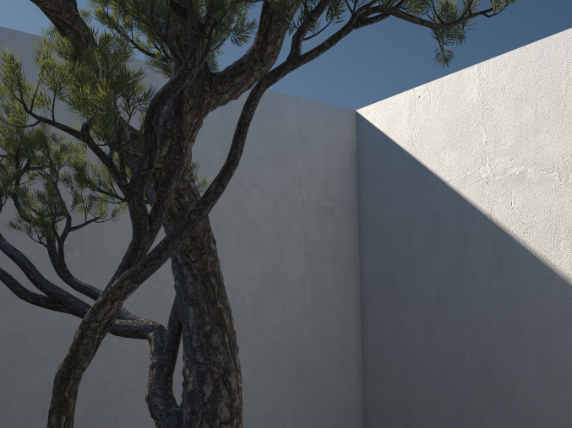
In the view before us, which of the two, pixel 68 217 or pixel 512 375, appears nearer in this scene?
pixel 68 217

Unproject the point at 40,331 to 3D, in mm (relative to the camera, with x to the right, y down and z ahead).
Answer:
(-1453, 694, 4423)

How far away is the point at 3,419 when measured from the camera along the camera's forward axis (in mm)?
4212

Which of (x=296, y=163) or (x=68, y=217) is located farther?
(x=296, y=163)

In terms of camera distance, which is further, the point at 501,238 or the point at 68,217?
the point at 501,238

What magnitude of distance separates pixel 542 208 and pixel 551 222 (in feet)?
0.38

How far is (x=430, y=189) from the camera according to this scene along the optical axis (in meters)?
5.48

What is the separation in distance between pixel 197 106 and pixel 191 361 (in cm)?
59

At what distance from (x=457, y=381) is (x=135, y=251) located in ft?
13.8

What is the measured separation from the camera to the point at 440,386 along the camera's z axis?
5202 millimetres

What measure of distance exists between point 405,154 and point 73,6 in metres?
4.33

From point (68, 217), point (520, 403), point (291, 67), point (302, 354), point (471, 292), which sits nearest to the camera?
point (291, 67)

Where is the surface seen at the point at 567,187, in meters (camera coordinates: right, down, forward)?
(1.72, -0.16, 4.57)

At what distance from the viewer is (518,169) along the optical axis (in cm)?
488

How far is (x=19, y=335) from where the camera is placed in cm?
435

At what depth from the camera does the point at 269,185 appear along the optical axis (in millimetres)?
5593

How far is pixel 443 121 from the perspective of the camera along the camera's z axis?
545 cm

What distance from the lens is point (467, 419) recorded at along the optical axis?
16.3ft

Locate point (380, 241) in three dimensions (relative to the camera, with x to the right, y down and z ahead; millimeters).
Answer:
(741, 217, 5847)

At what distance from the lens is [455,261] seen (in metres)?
5.21

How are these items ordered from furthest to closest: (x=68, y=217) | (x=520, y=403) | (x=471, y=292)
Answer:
(x=471, y=292) → (x=520, y=403) → (x=68, y=217)

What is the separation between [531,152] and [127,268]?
4002mm

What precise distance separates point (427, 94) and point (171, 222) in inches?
161
